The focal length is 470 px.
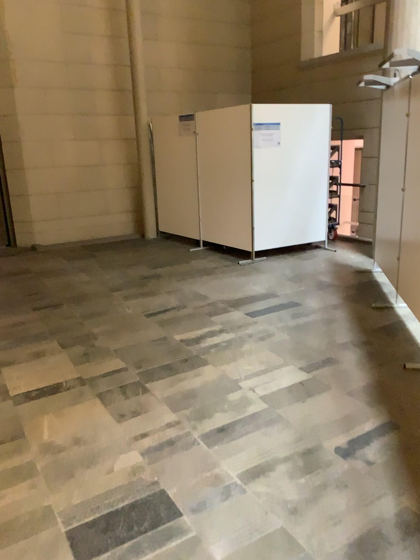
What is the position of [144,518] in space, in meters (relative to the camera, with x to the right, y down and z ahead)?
(-0.28, 1.00, 1.93)

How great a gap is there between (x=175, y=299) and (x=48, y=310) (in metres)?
1.23

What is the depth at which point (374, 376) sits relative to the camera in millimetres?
3006

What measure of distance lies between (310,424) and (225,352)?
3.52ft

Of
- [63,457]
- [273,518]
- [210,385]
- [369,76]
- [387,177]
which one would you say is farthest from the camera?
[387,177]

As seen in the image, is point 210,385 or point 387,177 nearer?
point 210,385

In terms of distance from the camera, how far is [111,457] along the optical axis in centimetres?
232

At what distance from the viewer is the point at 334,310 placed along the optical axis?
13.7 ft

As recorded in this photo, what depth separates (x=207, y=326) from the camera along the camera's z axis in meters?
3.99

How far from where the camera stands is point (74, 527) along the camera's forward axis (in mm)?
1897

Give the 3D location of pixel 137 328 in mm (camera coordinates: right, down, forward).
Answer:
(-628, 428, 4000)

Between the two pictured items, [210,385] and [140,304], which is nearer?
[210,385]

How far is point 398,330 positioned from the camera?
374cm

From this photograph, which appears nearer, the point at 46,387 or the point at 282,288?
the point at 46,387

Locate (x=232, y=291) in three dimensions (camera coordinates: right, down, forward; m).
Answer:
(0.22, 0.13, 4.86)

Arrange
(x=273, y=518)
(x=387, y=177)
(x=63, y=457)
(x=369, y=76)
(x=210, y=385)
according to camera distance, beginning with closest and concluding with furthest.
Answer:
(x=273, y=518) < (x=63, y=457) < (x=210, y=385) < (x=369, y=76) < (x=387, y=177)

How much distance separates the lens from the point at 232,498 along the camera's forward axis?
202cm

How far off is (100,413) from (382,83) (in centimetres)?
330

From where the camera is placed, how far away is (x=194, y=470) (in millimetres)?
2205

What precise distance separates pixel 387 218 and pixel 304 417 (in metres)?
2.68

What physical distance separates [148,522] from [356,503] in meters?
0.88

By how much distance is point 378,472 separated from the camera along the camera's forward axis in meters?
2.15

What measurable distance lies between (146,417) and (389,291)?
289 cm
